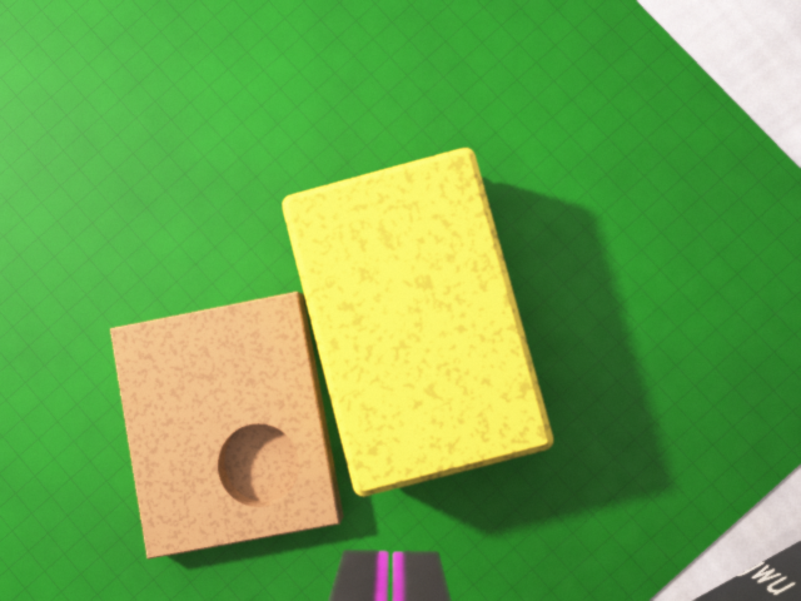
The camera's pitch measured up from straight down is 4°.
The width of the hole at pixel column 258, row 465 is 2.5 cm.
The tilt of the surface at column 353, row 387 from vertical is 90°.
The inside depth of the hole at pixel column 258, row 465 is 0.7 cm.
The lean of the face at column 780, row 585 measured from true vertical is 0°.
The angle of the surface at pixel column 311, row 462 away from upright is 90°.
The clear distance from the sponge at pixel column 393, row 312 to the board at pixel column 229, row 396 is 0.5 cm.
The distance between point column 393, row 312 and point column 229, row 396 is 5.9 cm.
